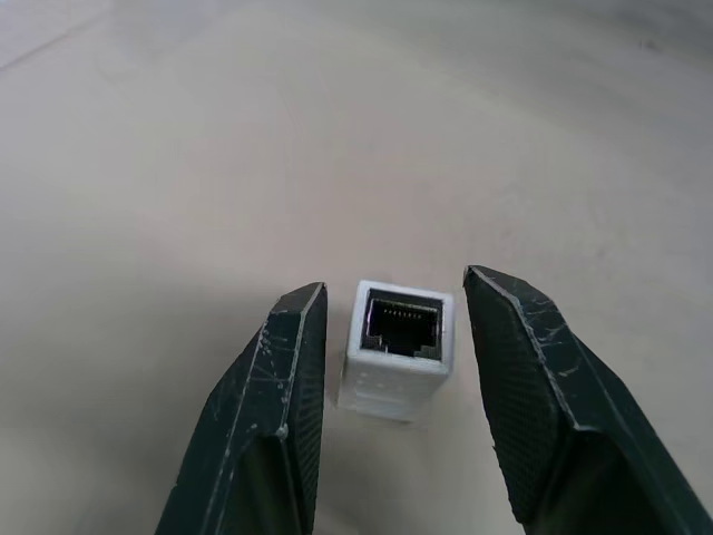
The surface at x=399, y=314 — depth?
0.102 m.
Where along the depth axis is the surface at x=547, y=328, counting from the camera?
0.070 m.
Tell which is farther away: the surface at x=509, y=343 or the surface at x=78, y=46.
The surface at x=78, y=46.
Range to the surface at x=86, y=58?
0.175 m.
